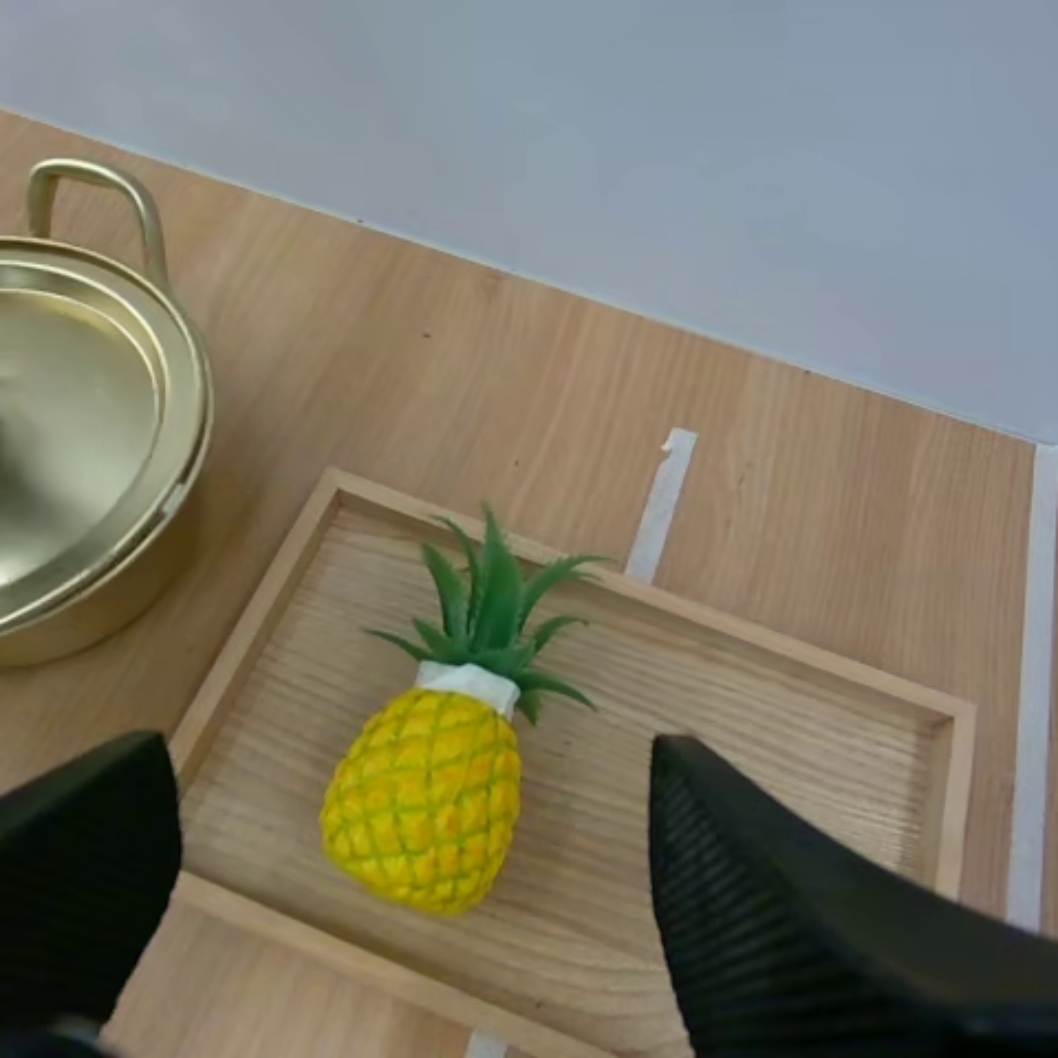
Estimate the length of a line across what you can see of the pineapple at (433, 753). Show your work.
Actual size: about 11.0 cm
Endpoints: (362, 882), (536, 570)
Size in the image = sqrt((536 - 362)^2 + (882 - 570)^2) = 357 px
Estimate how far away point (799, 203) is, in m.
0.333
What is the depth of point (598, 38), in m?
0.305
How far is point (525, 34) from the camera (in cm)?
31.2
